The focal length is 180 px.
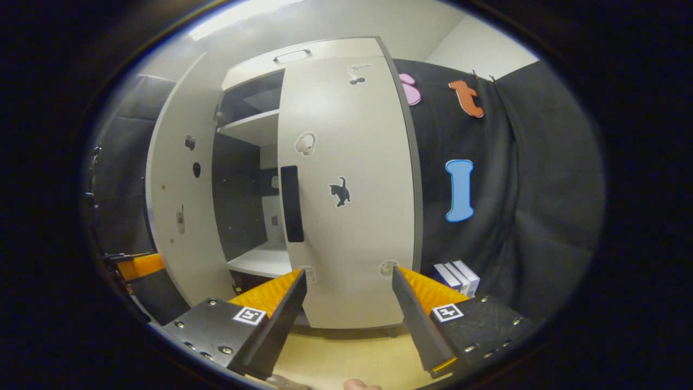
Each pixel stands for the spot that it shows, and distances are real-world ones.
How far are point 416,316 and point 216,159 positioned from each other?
1.886ft

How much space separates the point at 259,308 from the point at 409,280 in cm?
11.2

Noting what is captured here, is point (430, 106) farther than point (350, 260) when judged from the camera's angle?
Yes

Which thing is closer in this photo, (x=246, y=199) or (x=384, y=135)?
(x=384, y=135)

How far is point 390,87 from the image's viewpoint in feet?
1.048

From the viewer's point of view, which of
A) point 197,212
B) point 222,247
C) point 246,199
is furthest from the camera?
point 246,199

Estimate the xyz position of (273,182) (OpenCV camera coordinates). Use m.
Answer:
(-0.264, -0.068, 0.585)

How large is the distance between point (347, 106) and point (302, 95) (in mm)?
122

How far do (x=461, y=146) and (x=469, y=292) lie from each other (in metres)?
0.690

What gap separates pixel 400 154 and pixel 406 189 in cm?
8.2

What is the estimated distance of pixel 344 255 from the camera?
1.135 feet

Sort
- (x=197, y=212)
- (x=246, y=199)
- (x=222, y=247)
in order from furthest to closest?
(x=246, y=199) → (x=222, y=247) → (x=197, y=212)

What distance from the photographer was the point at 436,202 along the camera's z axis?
2.329 ft

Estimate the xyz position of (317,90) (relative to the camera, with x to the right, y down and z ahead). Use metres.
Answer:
(-0.070, -0.297, 0.336)

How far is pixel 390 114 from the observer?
32.4cm

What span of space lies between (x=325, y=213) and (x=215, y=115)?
18.59 inches

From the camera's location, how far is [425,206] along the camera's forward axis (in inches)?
28.19

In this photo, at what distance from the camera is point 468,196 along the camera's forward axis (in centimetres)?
67.0

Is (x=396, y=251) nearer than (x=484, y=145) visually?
Yes

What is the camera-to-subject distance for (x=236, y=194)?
0.495 m

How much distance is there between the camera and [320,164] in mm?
343

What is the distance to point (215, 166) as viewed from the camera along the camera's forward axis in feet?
1.293

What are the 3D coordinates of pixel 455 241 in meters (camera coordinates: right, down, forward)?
(0.540, 0.241, 0.713)
